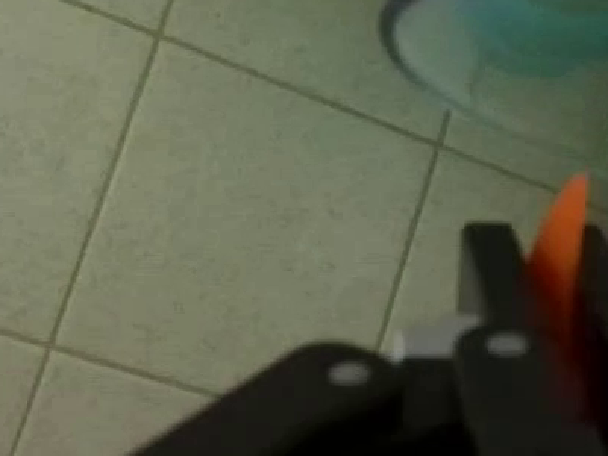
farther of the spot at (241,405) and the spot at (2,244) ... spot at (2,244)
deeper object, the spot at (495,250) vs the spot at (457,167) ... spot at (457,167)
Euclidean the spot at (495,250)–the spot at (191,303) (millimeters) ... 228
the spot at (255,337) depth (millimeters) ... 381
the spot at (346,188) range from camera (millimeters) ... 393
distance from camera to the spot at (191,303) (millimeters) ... 374
